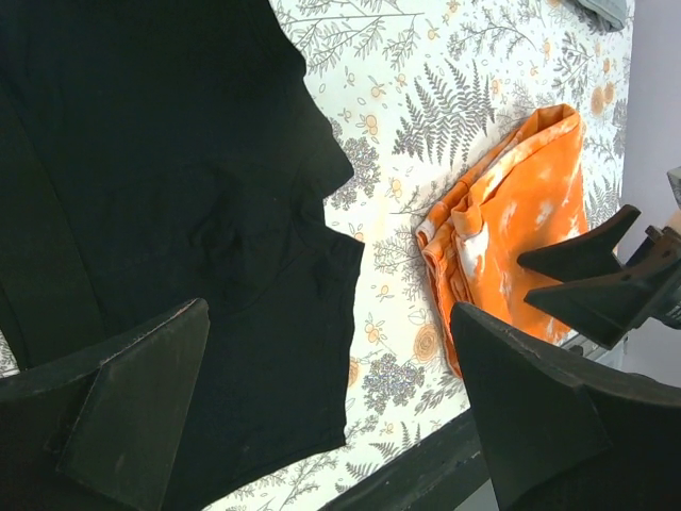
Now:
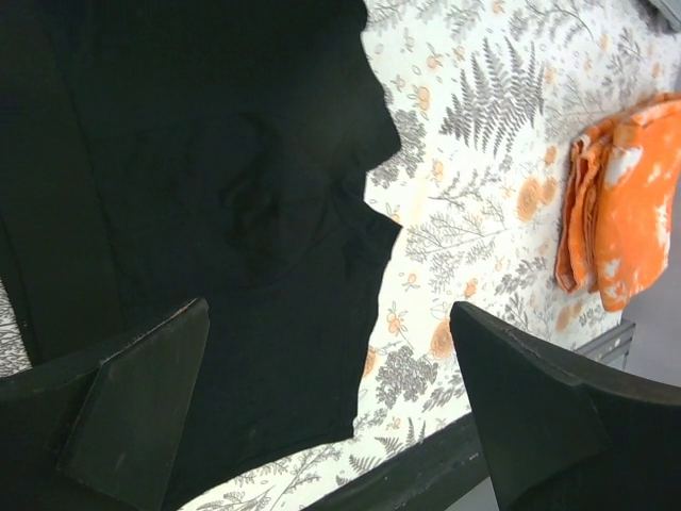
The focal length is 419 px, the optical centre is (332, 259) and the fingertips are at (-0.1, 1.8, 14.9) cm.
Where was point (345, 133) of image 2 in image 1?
[298, 168]
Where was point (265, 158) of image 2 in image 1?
[225, 199]
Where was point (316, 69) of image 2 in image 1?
[264, 117]
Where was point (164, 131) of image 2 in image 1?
[131, 188]
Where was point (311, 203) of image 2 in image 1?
[273, 233]
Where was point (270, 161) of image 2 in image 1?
[230, 201]
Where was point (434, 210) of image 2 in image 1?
[398, 224]
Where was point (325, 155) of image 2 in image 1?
[282, 190]
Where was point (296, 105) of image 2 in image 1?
[249, 150]
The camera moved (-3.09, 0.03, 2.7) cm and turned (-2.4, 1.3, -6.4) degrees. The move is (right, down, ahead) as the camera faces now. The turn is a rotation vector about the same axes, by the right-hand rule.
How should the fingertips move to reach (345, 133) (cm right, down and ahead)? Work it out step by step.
Same point in image 1: (298, 168)
Lens distortion: small
Corrected for the turn = (298, 168) rotated by (2.4, -1.3, 6.4) degrees = (300, 145)
Shift in x = 300 - 345 = -45 px
Pixels from centre = 300 - 332 = -32 px
Depth = (focal length * move right - pixels from centre * move ahead) / shift = (419 * (-3.09) - (-32) * 2.7) / (-45) = (-1294.71 - (-86.4)) / (-45) = -1208.31 / (-45) = 26.9 cm
Right of the camera = (x - centre x) * depth / focal length = (345 - 332) * 26.9 / 419 = 0.8 cm
Down from the camera = (y - centre y) * depth / focal length = (133 - 259) * 26.9 / 419 = -8.1 cm
Offset = (right, down, depth) - fingertips = (0.8, -8.1, 26.9) - (-0.1, 1.8, 14.9) = (0.9, -9.9, 12.0) cm
Would the fingertips close on that exact spot? no
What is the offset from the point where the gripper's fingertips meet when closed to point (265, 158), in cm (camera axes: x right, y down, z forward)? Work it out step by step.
Same point in image 1: (225, 199)
Lens distortion: small
Corrected for the turn = (225, 199) rotated by (2.4, -1.3, 6.4) degrees = (222, 168)
Shift in x = 222 - 265 = -43 px
Pixels from centre = 222 - 332 = -110 px
Depth = (focal length * move right - pixels from centre * move ahead) / shift = (419 * (-3.09) - (-110) * 2.7) / (-43) = (-1294.71 - (-297)) / (-43) = -997.71 / (-43) = 23.2 cm
Right of the camera = (x - centre x) * depth / focal length = (265 - 332) * 23.2 / 419 = -3.7 cm
Down from the camera = (y - centre y) * depth / focal length = (158 - 259) * 23.2 / 419 = -5.6 cm
Offset = (right, down, depth) - fingertips = (-3.7, -5.6, 23.2) - (-0.1, 1.8, 14.9) = (-3.6, -7.4, 8.3) cm
Would the fingertips close on that exact spot? no
